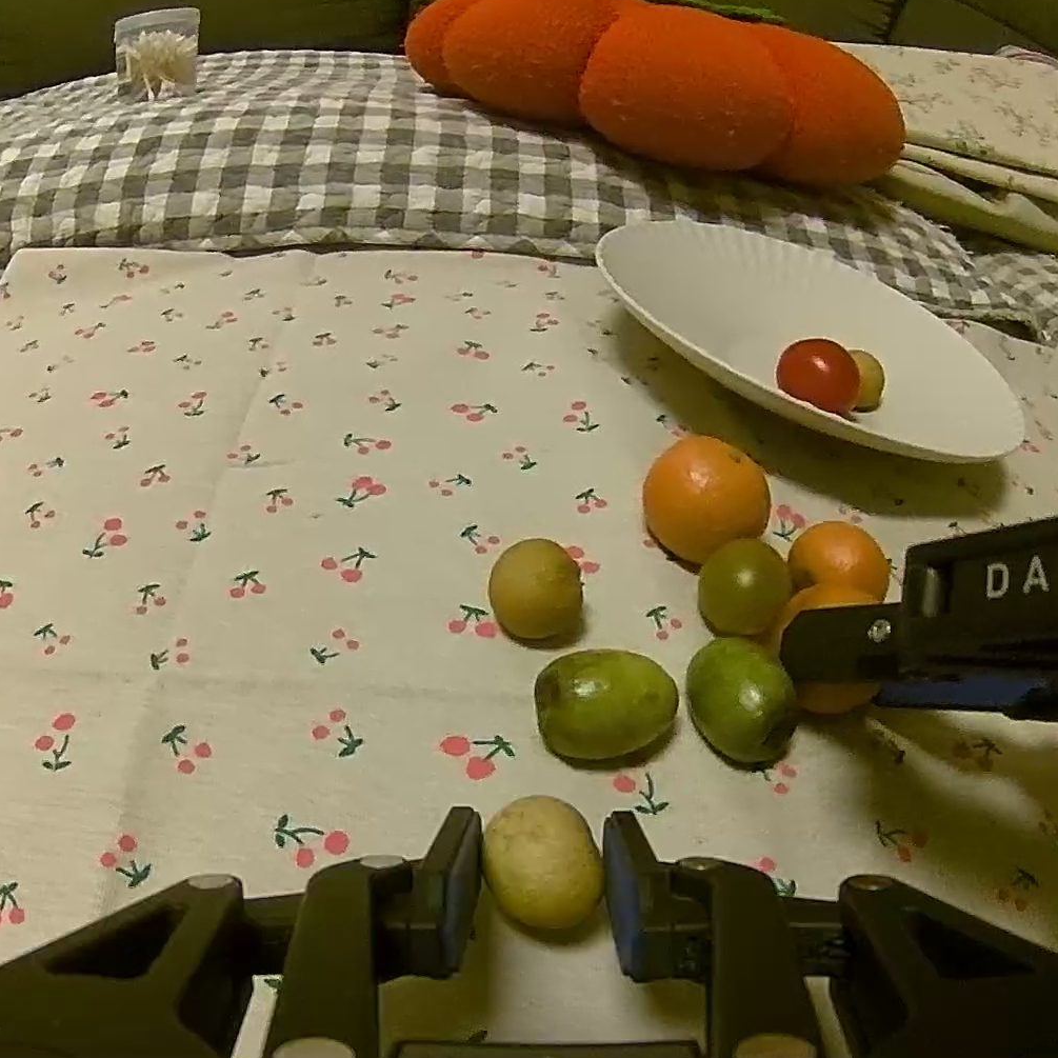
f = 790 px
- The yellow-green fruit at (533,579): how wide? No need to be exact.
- about 1 inch
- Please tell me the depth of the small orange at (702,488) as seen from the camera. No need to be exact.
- about 9 inches
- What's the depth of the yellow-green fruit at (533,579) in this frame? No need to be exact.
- about 8 inches
